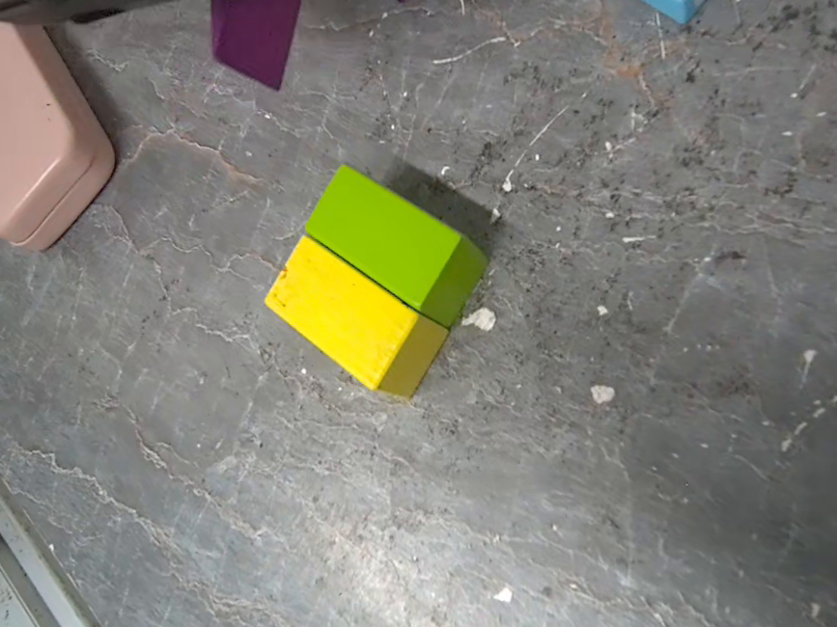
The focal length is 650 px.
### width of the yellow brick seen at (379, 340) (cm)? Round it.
3 centimeters.

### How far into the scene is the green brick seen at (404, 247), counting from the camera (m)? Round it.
0.23 meters.

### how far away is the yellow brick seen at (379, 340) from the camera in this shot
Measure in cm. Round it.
22 centimeters.

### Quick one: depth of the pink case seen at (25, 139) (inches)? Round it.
13 inches.

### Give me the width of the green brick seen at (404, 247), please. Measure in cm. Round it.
3 centimeters.

